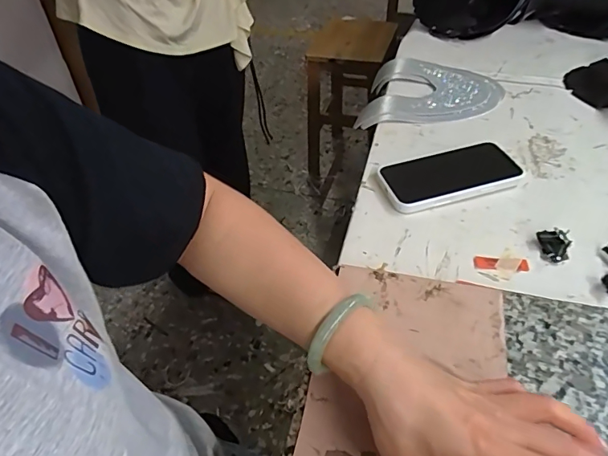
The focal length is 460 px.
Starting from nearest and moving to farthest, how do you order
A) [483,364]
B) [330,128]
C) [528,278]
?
[483,364], [528,278], [330,128]

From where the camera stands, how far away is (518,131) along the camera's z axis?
25.29 inches

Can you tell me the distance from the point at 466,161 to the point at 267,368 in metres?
0.81

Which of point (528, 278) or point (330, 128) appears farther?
point (330, 128)

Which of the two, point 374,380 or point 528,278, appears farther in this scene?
point 528,278

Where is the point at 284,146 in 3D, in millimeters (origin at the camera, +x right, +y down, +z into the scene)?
(-82, -346, 1946)

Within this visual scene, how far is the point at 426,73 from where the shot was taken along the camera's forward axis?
747mm

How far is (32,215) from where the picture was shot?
0.731 feet

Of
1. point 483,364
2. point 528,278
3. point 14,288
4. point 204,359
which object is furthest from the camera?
point 204,359

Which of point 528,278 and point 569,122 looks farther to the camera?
point 569,122

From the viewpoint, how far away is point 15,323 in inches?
7.92

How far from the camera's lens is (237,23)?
0.87 metres

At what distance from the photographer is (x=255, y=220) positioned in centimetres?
37.2

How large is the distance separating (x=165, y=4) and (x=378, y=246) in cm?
57.6

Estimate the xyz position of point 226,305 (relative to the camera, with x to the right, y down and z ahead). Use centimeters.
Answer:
(-22.3, 22.2, 131.5)

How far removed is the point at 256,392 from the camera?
44.51 inches

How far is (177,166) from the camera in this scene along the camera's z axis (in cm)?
35.0

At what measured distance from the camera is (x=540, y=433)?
0.28 meters

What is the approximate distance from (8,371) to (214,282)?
0.654ft

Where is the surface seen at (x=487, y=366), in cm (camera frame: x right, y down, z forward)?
(14.4, 10.9, 36.1)

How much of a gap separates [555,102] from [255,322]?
888 millimetres

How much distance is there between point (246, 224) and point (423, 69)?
52.1 cm

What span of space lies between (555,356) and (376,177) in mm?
283
